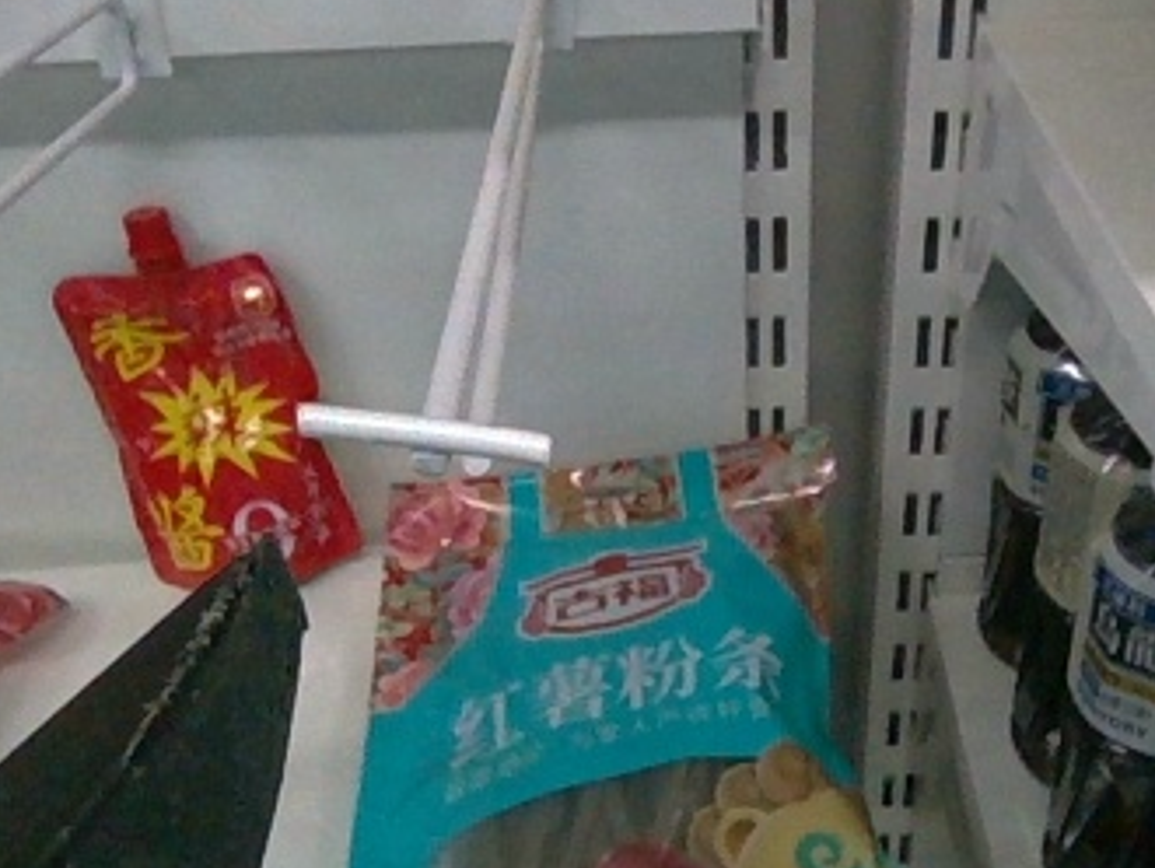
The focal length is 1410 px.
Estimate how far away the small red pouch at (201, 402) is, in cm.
58.9
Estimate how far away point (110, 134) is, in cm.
53.7
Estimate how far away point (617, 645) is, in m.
0.525
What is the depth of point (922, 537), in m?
0.688
